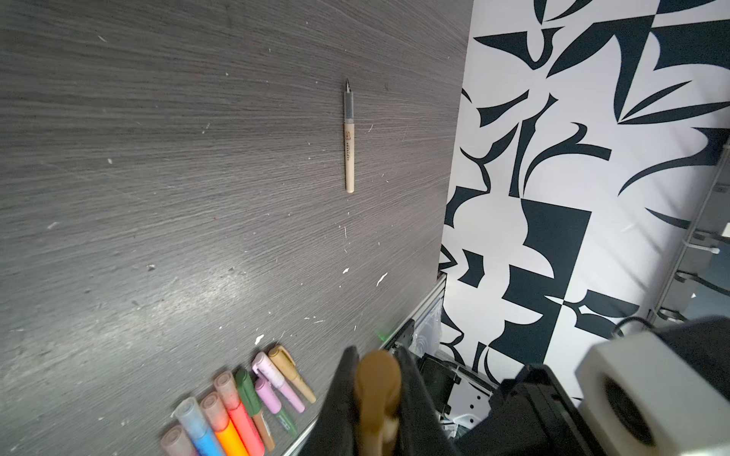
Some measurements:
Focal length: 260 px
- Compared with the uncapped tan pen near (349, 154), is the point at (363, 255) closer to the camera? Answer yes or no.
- No
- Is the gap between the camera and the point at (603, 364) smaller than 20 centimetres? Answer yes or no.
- Yes
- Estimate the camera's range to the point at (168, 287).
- 19.5 centimetres
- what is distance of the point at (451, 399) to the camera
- 43.7 centimetres
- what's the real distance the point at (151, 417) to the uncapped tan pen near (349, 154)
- 29.0 centimetres
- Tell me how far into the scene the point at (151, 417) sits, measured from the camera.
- 20.5 centimetres
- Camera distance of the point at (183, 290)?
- 20.3 centimetres
